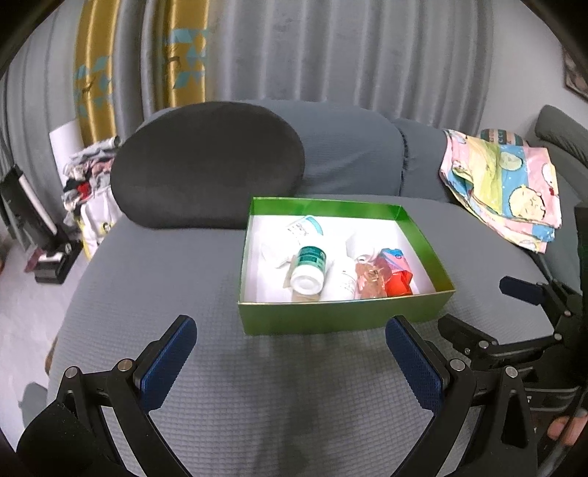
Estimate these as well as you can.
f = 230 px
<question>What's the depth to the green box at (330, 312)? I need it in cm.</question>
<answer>It's roughly 23.5 centimetres from the lens.</answer>
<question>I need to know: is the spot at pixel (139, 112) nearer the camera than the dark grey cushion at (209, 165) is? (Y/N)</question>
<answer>N</answer>
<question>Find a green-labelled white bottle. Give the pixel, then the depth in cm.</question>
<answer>(308, 266), 26.8 centimetres</answer>
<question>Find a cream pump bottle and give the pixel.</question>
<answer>I don't see a cream pump bottle.</answer>
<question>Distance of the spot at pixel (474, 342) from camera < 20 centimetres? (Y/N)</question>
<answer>Y</answer>
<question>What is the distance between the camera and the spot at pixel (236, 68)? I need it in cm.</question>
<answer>Its depth is about 67.7 centimetres.</answer>
